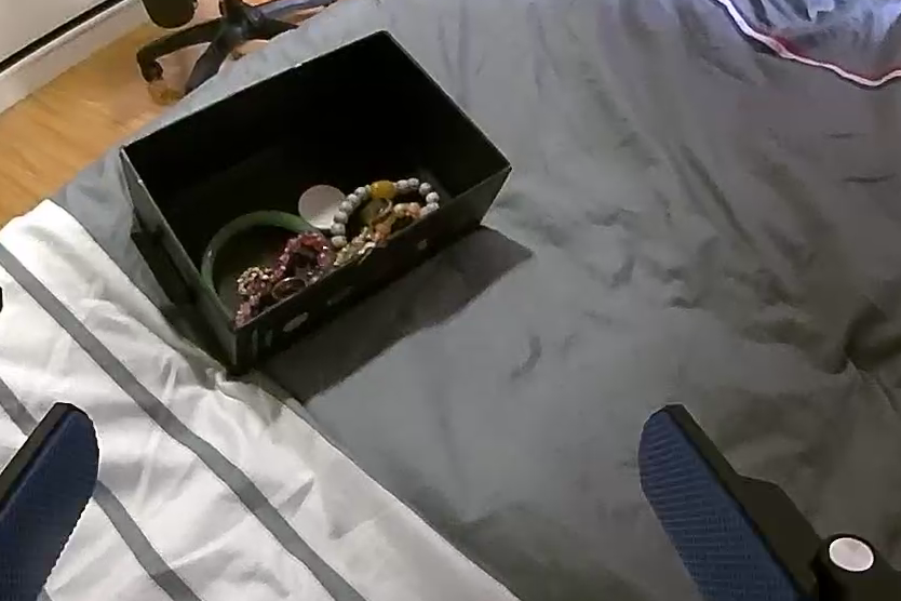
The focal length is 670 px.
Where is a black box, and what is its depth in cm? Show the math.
Pixel: (357, 115)
Edge pixels: (155, 276), (449, 97)
Span in the image = sqrt((449 - 155)^2 + (276 - 97)^2) = 344 px
Actual span ≈ 19.3 cm
Depth = focal length * actual span / span in the image = 670 * 19.3 / 344 = 37.6 cm
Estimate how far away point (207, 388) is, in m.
0.329
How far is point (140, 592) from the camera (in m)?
0.245
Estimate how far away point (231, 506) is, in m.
0.276
